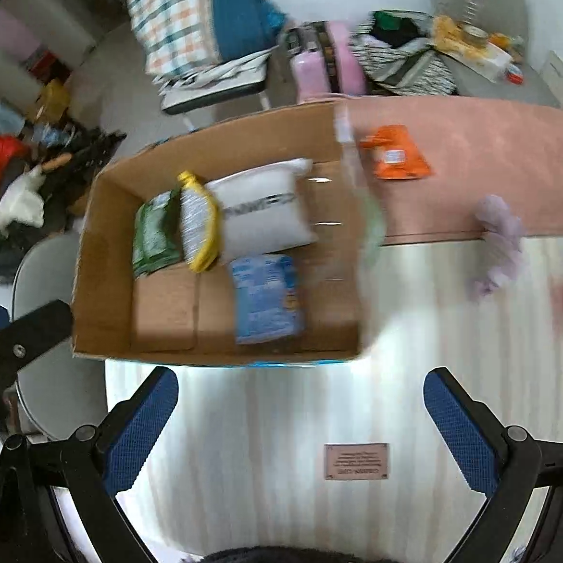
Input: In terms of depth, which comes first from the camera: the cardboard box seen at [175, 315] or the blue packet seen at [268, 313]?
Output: The blue packet is closer to the camera.
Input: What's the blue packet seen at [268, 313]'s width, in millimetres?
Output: I'd say 65 mm.
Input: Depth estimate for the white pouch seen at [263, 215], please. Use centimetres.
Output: Looks like 30 cm.
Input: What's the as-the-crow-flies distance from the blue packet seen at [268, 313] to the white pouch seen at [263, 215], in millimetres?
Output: My estimate is 101 mm.
